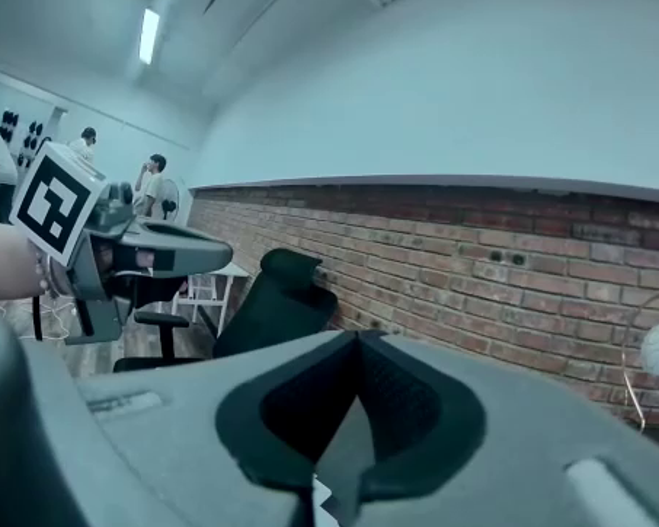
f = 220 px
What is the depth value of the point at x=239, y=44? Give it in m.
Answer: Estimated at 1.835 m.
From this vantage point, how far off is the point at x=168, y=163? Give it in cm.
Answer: Its depth is about 321.8 cm.
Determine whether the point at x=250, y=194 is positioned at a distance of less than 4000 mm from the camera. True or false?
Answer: true
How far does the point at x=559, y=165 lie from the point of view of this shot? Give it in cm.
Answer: Close to 36.4 cm.
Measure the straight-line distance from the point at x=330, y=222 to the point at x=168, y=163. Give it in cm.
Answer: Approximately 384.2 cm.
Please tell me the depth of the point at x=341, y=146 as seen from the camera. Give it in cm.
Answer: Around 95.9 cm.
